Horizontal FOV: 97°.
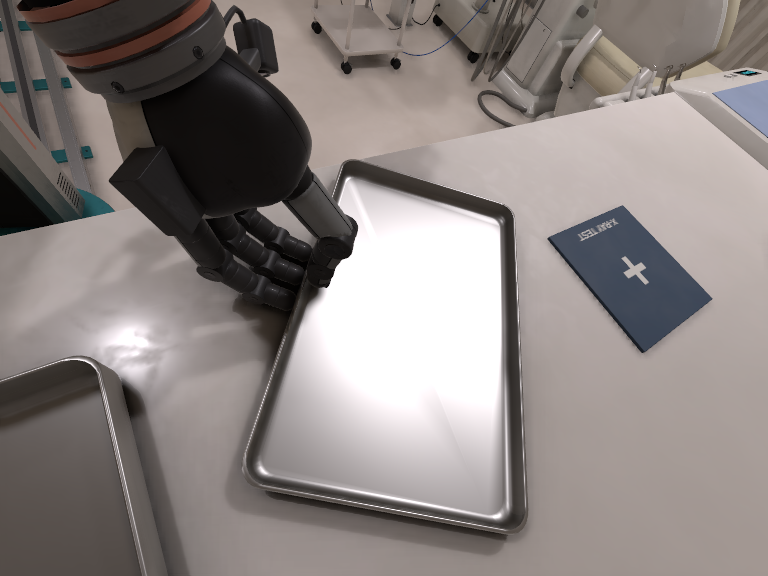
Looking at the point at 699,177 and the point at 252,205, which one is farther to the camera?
the point at 699,177

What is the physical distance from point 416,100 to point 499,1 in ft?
3.70

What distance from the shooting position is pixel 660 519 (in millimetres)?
251

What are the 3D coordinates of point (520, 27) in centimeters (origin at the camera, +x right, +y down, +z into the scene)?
(91.3, -174.3, 229.4)

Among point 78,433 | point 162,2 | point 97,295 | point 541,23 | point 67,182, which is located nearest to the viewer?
point 162,2

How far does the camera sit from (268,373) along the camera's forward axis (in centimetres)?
23.8

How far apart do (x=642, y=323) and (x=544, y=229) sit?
13.1 cm

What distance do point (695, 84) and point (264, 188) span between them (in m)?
1.24

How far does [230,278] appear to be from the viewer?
229 mm

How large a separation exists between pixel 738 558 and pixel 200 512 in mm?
374

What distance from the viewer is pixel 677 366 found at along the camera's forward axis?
32.3 centimetres

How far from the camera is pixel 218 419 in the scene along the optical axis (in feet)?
0.71

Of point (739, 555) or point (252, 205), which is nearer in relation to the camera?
point (252, 205)

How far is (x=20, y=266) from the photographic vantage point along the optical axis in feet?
0.77

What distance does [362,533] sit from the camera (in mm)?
207

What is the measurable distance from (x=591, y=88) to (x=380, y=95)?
1141 mm

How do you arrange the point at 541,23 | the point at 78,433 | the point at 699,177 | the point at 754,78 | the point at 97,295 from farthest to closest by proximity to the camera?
the point at 541,23
the point at 754,78
the point at 699,177
the point at 97,295
the point at 78,433

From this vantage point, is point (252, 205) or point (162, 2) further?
point (252, 205)

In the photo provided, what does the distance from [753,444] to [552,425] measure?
199 millimetres

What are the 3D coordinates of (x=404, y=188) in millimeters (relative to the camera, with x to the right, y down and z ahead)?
(21, -101, 349)

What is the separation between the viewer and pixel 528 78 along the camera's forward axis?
7.085 feet

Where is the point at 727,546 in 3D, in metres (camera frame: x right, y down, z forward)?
(0.254, 0.191, 0.253)

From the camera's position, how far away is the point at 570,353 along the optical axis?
0.30m
